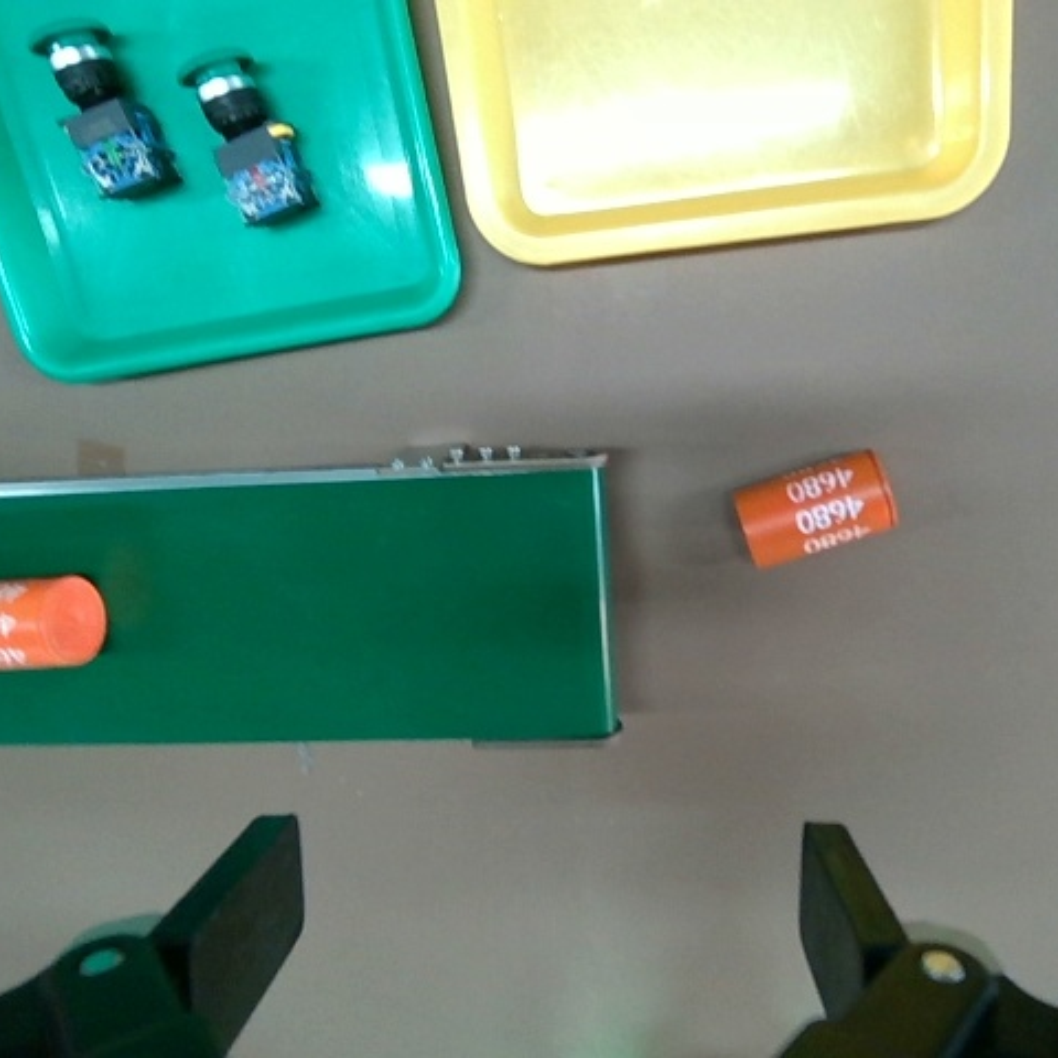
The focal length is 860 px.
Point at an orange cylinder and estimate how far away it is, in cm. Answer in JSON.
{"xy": [803, 512], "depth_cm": 45.1}
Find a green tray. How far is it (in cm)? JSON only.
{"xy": [148, 285], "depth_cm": 47.5}
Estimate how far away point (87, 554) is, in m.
0.45
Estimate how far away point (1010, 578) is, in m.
0.49
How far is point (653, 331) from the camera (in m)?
0.47
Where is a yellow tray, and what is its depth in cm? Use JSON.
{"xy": [627, 126], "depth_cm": 43.4}
